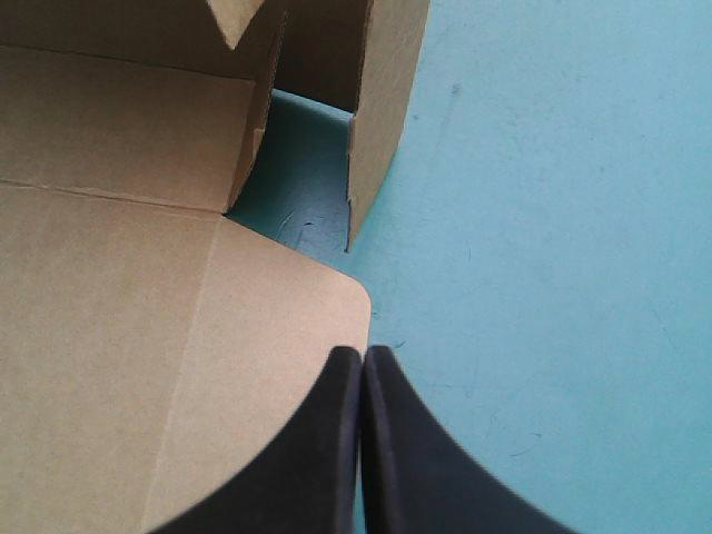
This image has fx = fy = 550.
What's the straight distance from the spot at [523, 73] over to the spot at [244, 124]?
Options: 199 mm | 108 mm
199 mm
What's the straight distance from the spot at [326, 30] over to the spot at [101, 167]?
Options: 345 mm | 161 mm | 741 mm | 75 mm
161 mm
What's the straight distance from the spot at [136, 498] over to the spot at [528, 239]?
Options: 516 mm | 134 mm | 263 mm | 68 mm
263 mm
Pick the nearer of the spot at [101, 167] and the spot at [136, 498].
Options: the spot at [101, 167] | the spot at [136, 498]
the spot at [136, 498]
